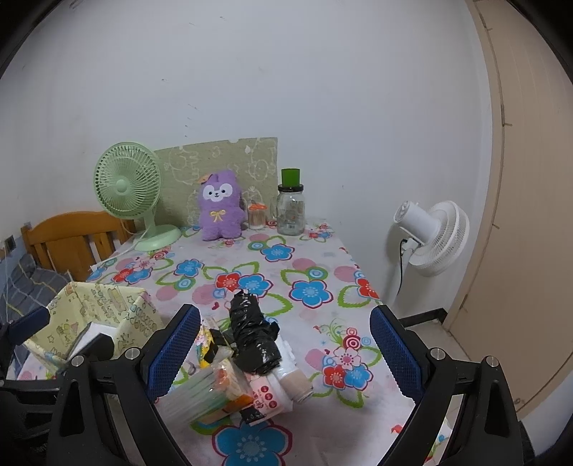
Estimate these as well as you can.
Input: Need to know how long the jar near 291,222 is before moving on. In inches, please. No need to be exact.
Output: ~5 inches.
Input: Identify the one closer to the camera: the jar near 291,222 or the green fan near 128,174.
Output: The green fan.
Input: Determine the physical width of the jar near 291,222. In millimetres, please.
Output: ~78 millimetres.
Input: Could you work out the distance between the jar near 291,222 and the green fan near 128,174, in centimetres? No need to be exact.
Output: ~46 centimetres.
